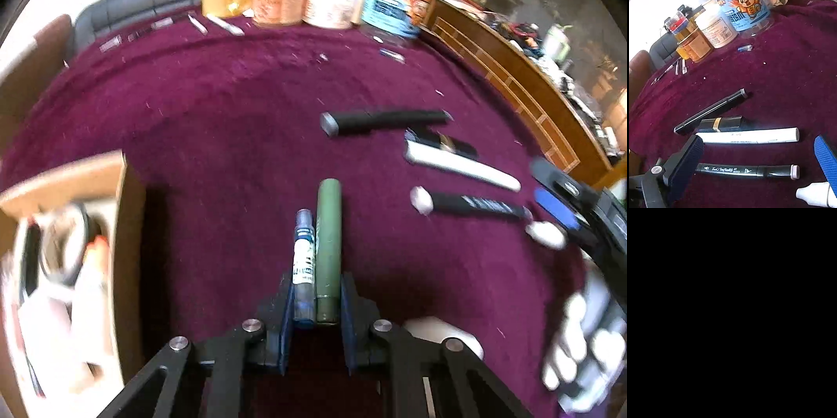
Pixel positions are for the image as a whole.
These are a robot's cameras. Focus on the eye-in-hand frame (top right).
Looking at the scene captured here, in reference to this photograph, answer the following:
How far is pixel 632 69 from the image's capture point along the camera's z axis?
1471 mm

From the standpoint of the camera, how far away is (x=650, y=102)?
0.511 m

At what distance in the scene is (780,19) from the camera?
300mm

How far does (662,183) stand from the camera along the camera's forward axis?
2.80 inches

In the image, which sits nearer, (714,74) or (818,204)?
(818,204)

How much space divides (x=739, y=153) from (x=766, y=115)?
55mm

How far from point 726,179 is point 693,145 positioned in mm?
86

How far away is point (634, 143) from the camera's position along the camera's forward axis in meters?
0.397

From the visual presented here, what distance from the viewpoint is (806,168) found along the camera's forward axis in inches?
4.81

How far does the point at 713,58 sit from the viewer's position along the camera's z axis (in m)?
0.392

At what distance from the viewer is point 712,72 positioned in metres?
0.350

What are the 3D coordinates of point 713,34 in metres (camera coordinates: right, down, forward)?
(-0.056, -0.179, 0.387)

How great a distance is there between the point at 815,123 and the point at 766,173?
69 millimetres

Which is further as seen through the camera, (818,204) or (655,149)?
(655,149)

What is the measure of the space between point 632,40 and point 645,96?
161.5 cm

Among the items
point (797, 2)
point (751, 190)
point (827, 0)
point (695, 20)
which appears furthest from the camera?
point (695, 20)

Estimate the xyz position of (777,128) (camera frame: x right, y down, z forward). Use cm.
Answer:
(4.8, 2.7, 16.7)
